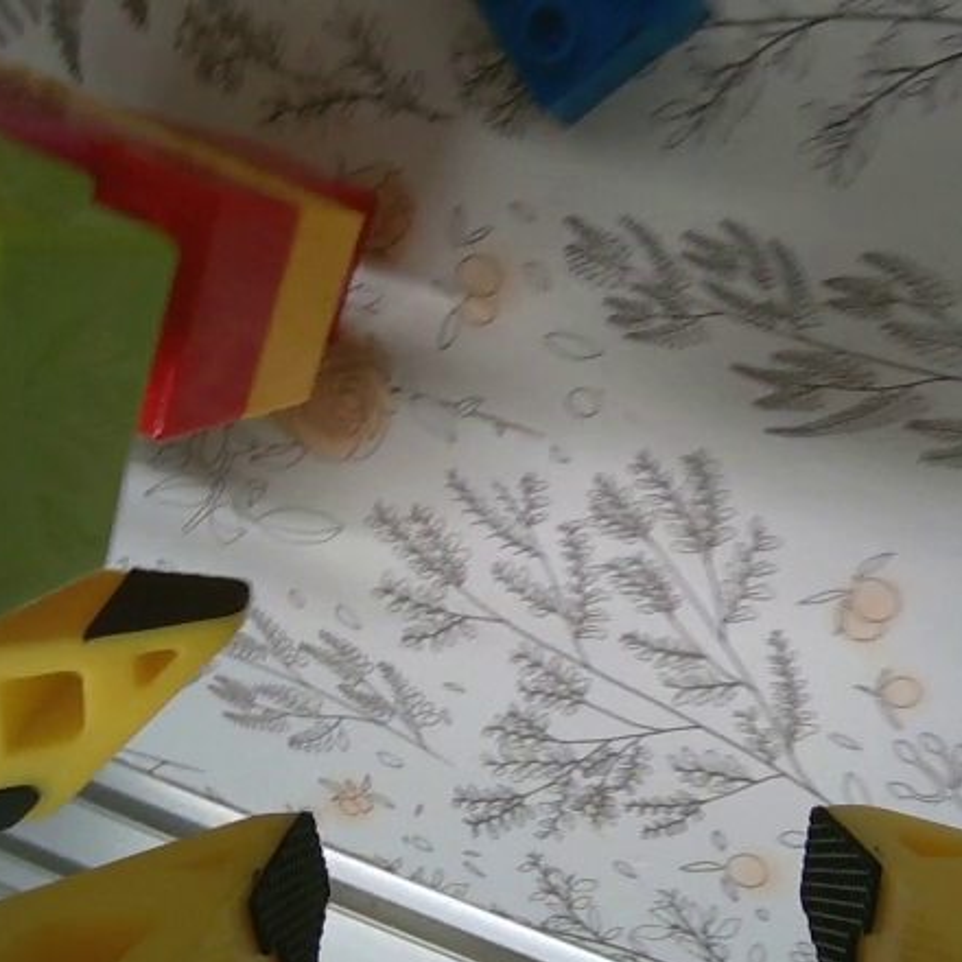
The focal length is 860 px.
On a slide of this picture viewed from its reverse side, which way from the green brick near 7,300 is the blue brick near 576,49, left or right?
left
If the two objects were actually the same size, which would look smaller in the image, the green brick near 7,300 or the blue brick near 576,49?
the blue brick
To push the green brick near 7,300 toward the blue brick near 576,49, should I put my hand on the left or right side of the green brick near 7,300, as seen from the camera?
left
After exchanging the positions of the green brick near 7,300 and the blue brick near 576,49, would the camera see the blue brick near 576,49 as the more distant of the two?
no
